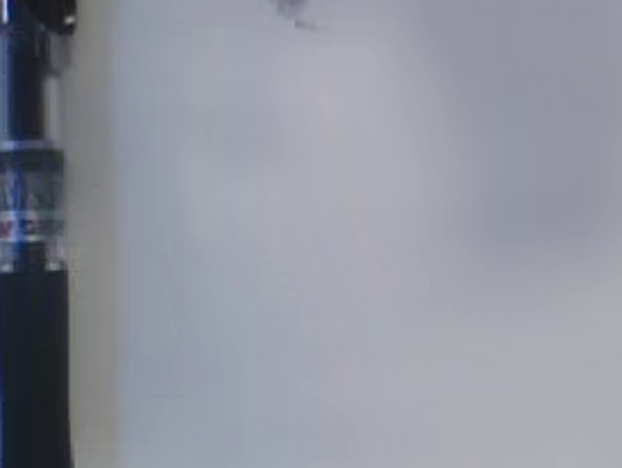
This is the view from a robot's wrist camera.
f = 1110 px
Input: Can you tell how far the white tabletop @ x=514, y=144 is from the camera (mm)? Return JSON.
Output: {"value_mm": 178}
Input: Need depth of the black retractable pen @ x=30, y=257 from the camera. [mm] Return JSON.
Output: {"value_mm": 159}
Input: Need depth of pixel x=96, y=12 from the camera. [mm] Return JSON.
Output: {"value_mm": 170}
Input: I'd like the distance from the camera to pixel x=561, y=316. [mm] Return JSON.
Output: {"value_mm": 179}
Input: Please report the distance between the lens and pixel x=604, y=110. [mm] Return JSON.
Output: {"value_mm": 180}
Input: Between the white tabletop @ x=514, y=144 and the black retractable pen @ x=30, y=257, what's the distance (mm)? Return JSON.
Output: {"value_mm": 75}
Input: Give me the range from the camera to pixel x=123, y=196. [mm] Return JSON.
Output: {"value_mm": 170}
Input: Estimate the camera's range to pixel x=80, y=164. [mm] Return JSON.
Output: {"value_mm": 169}
